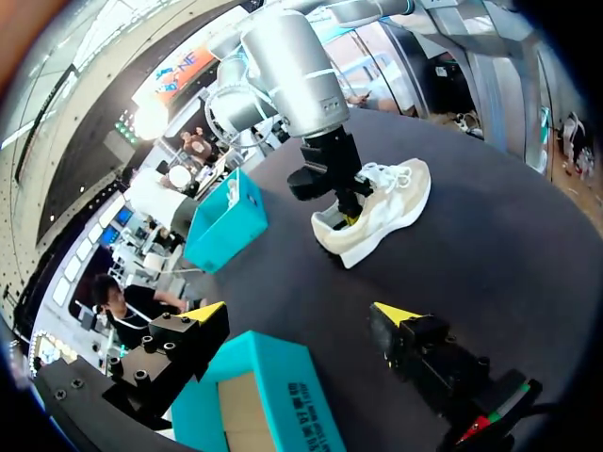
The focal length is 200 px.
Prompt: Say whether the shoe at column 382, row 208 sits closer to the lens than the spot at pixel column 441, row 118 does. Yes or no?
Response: Yes.

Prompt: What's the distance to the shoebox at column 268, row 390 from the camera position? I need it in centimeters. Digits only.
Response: 18.3

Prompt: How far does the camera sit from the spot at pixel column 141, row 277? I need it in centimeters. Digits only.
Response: 290.1

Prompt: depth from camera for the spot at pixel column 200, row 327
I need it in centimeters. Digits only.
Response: 6.8

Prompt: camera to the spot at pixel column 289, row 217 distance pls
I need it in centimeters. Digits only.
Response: 61.0

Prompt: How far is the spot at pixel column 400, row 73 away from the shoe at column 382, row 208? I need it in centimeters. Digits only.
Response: 209.2

